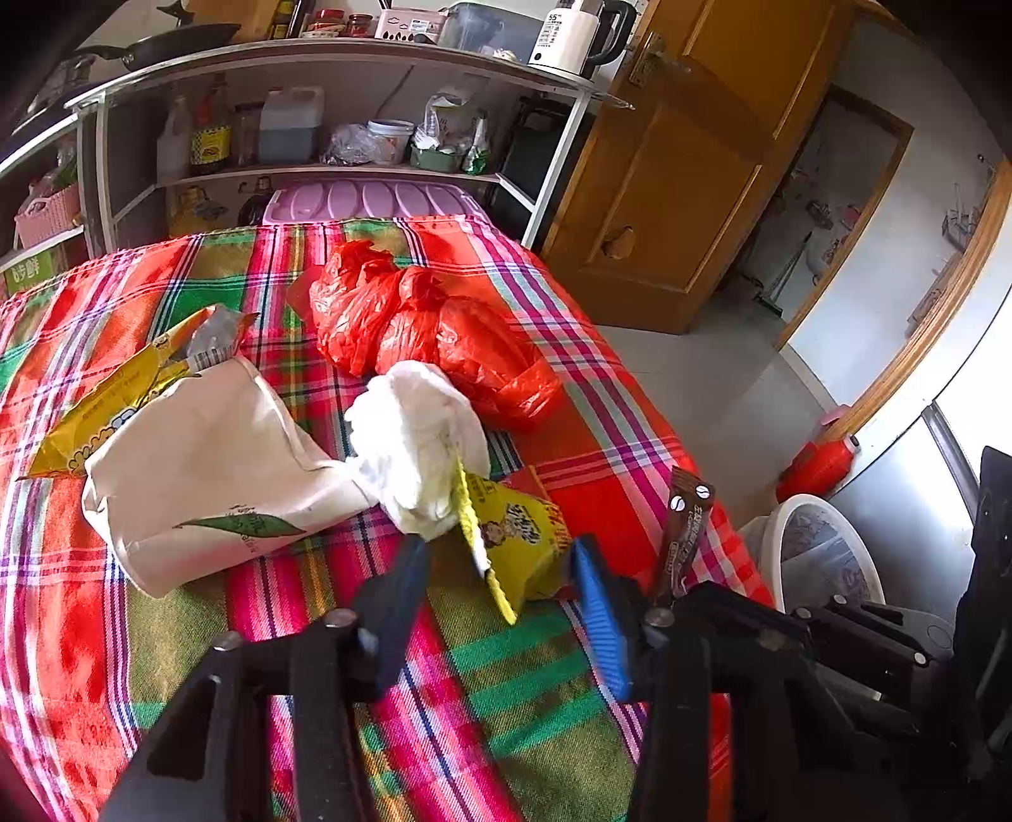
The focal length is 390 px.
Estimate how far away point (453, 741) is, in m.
0.09
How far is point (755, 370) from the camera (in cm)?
164.9
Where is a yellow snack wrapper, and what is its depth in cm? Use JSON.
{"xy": [516, 537], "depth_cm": 11.2}
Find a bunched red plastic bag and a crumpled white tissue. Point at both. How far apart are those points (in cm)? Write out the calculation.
Bunched red plastic bag: at (431, 329), depth ~ 13.9 cm
Crumpled white tissue: at (421, 436), depth ~ 11.1 cm
Difference in the image plane ~ 4.1 cm
Depth difference = 13.9 - 11.1 = 2.8 cm
Distance = sqrt(difference in the image plane**2 + depth difference**2) = sqrt(4.1**2 + 2.8**2) = 5.0 cm
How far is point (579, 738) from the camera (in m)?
0.10
